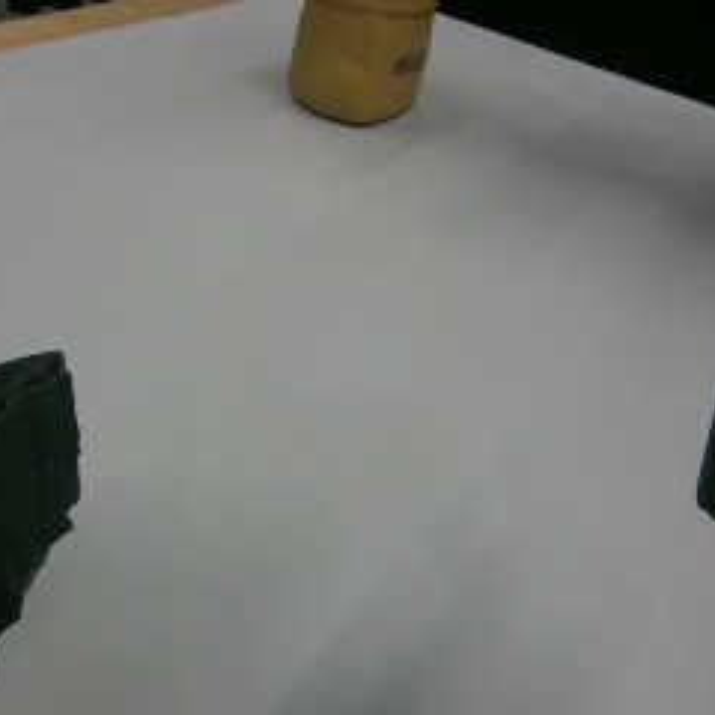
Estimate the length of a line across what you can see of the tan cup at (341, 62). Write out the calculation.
Physical size ~ 7.4 cm
Edges: (293, 62), (424, 62)
Apparent size = 424 - 293 = 131 px
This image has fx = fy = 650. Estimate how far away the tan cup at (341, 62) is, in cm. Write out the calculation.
Distance from the camera = focal length * physical size / apparent size = 650 * 7.4 / 131 = 36.7 cm
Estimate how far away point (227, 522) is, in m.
0.175
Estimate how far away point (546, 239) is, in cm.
30.7
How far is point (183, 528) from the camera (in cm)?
17.1
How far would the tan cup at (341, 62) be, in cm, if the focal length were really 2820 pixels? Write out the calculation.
Distance from the camera = focal length * physical size / apparent size = 2820 * 7.4 / 131 = 159.3 cm
